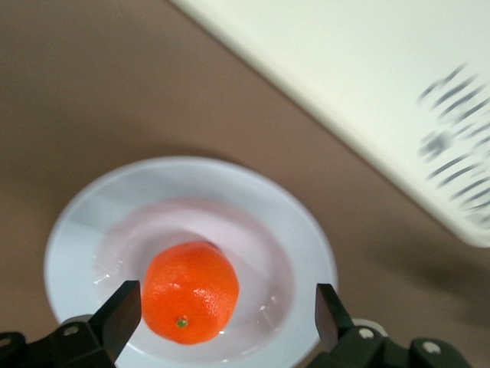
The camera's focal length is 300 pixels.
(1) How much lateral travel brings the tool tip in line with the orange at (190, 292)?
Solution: Left 2.7 cm
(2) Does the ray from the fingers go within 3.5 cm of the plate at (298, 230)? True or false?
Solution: False
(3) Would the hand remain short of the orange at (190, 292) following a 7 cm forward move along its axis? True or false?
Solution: False
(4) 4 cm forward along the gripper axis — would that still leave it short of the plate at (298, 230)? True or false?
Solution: True
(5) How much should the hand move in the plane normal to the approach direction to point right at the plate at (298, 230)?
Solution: Right 4.7 cm and up 2.7 cm
